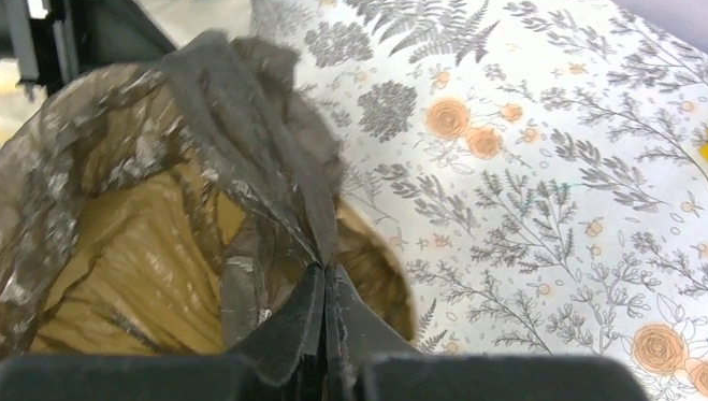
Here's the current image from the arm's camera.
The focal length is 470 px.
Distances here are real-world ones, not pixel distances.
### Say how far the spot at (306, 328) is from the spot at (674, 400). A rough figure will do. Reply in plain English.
Straight-line distance, the spot at (306, 328) to the spot at (674, 400): 41 centimeters.

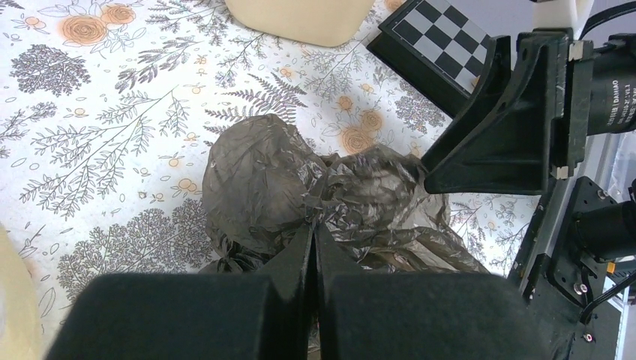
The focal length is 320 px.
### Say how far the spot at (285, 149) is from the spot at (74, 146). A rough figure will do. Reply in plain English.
Straight-line distance, the spot at (285, 149) to the spot at (74, 146): 22 centimeters.

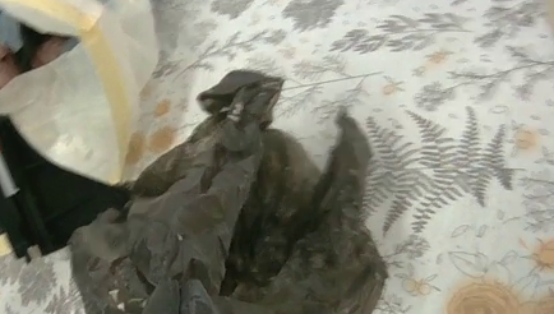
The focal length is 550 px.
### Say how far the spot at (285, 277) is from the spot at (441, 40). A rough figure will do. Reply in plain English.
Straight-line distance, the spot at (285, 277) to the spot at (441, 40): 23 centimeters.

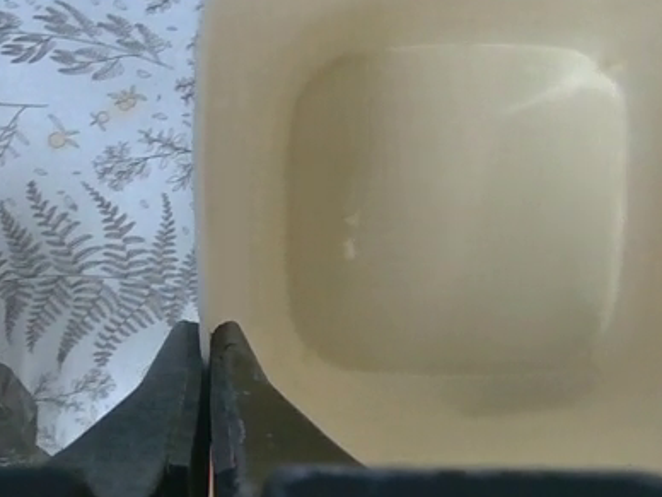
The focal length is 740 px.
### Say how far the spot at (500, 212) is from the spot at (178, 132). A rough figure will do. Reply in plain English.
Straight-line distance, the spot at (500, 212) to the spot at (178, 132): 16 centimeters.

